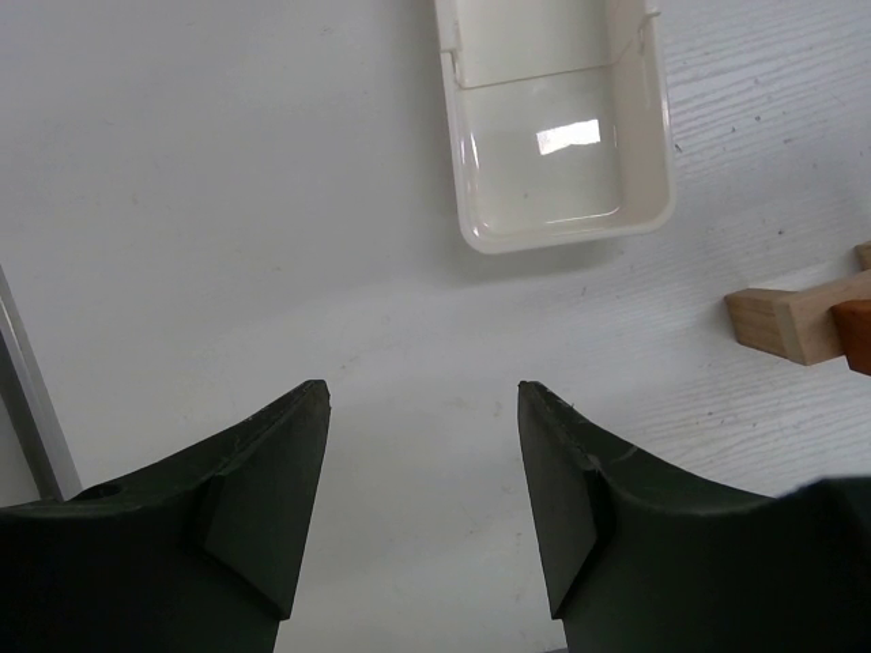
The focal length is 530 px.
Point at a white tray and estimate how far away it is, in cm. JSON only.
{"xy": [554, 82], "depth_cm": 29.1}
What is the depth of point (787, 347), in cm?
23.9
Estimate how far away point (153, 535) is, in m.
0.062
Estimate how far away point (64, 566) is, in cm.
5.0
